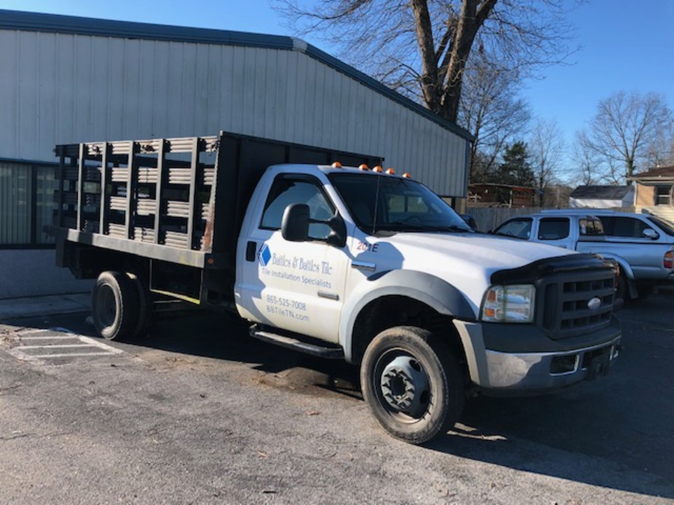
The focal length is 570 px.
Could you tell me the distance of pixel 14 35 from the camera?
948cm

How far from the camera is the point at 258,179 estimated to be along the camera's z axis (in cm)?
594

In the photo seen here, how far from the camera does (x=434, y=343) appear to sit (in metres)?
4.18

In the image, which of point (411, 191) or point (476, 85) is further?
point (476, 85)

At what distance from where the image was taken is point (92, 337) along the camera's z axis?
748 cm

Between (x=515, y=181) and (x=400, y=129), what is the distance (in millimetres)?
43696

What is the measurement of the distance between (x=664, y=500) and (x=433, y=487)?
1.44 meters

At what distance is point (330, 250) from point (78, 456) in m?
2.46

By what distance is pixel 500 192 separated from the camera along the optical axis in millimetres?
46062

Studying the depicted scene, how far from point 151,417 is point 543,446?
10.3 ft

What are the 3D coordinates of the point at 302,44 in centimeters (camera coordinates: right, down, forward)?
(-77, -467, 1280)

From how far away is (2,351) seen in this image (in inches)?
261

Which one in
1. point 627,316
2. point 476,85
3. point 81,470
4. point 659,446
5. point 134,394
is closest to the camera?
point 81,470

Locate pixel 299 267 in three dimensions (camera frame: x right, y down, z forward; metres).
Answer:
(-0.33, 0.13, 5.15)

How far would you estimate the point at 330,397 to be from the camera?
5348 mm

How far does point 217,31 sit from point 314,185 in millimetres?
7655

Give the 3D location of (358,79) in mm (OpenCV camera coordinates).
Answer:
(529, -4327, 14250)

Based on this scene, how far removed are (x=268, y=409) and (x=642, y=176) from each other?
27597 mm

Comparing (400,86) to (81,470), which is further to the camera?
(400,86)

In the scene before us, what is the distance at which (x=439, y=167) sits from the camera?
1709 centimetres

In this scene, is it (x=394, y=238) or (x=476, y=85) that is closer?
(x=394, y=238)

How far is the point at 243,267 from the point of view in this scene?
5.70 meters

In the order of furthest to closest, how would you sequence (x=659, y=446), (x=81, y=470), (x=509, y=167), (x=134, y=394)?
1. (x=509, y=167)
2. (x=134, y=394)
3. (x=659, y=446)
4. (x=81, y=470)
